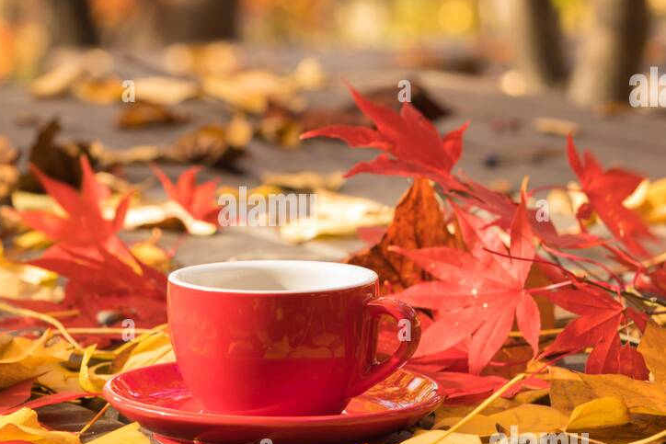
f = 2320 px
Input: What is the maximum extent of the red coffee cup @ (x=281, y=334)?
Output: 4.2 inches.
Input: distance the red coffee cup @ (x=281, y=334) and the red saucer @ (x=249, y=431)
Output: 1.8 inches.
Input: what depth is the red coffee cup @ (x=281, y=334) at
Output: 38.9 inches.
